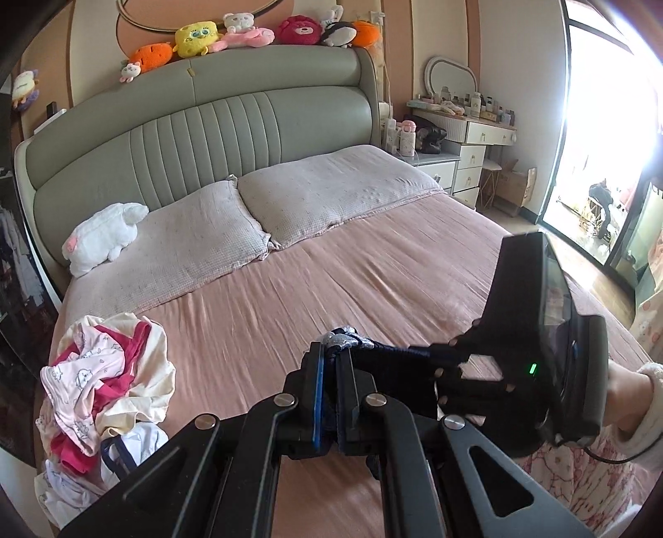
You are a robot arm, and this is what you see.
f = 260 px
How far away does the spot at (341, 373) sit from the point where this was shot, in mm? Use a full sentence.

The estimated depth of the spot at (341, 373) from the camera is 96 mm.

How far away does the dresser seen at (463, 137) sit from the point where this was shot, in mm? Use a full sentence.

The estimated depth of the dresser seen at (463, 137) from the camera is 1074 mm.

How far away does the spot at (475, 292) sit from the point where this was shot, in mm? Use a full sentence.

The estimated depth of the spot at (475, 292) from the camera is 491 mm.

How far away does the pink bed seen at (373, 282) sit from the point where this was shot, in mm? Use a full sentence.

The estimated depth of the pink bed seen at (373, 282) from the camera is 538 mm.

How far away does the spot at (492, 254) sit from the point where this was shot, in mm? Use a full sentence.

The estimated depth of the spot at (492, 254) from the camera is 578 mm.

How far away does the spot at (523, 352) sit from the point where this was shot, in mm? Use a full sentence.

The estimated depth of the spot at (523, 352) from the camera is 85 mm.

